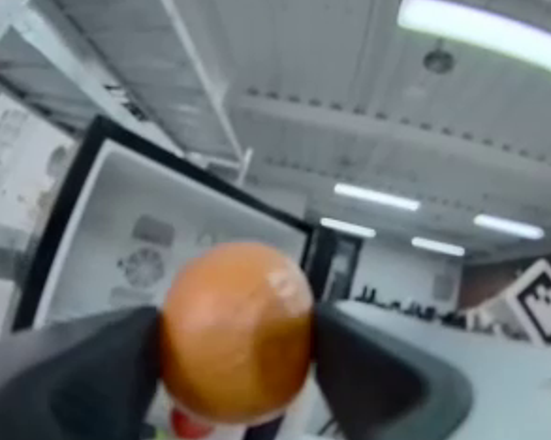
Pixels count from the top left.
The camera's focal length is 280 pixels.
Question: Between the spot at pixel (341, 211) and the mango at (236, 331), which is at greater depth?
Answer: The spot at pixel (341, 211) sits farther back.

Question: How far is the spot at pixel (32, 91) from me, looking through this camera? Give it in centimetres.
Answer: Maybe 69.0 centimetres.

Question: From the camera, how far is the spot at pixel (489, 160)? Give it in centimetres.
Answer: I'd estimate 264.9 centimetres.

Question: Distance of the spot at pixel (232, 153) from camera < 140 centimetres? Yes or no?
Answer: No.

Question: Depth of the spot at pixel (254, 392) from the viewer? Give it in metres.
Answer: Maybe 0.086 metres.

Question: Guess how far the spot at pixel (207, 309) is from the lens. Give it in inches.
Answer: 3.4 inches.

